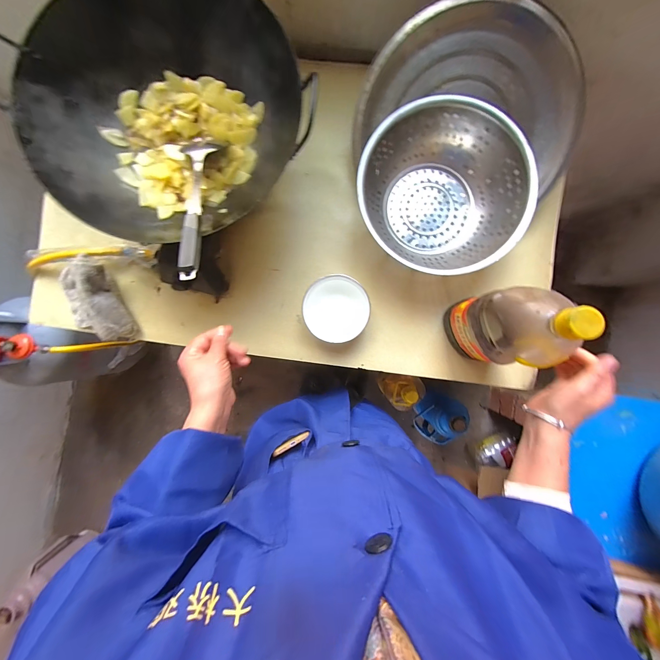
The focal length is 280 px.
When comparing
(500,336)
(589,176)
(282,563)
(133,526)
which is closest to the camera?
(282,563)

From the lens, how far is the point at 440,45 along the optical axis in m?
0.529

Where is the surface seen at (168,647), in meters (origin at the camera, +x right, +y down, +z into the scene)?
(-0.088, 0.173, 0.152)

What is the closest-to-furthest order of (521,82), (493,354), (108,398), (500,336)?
(500,336) → (493,354) → (521,82) → (108,398)

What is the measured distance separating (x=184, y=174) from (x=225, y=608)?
63.0 cm

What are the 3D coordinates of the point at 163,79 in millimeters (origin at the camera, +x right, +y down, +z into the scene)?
(-315, -473, 527)

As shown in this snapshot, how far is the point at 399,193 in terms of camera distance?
618mm

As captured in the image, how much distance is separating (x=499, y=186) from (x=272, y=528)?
0.694m

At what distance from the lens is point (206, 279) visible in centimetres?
59.9

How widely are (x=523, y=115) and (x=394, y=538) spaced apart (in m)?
0.763

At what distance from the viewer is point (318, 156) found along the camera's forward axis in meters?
0.636

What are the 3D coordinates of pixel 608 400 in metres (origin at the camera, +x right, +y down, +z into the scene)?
(0.372, 0.094, 0.372)

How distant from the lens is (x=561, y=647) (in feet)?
0.553

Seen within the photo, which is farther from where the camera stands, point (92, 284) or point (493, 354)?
point (92, 284)

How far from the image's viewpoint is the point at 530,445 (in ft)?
1.311

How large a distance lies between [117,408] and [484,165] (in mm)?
1704

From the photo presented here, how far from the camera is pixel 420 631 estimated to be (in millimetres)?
155

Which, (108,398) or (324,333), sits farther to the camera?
(108,398)

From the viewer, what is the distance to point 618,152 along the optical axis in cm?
95.4

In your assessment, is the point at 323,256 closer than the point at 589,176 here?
Yes

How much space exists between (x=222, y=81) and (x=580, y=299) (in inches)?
60.05

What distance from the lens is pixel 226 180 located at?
21.05 inches

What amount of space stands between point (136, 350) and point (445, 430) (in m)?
1.253
